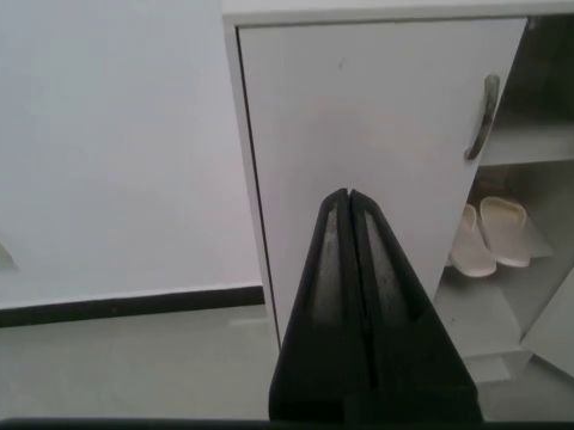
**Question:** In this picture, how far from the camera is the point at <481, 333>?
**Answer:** about 77.0 cm

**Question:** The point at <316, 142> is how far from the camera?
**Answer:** about 37.6 cm

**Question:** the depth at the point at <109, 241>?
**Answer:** about 84.0 cm

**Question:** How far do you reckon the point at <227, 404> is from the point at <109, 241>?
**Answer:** about 42.2 cm

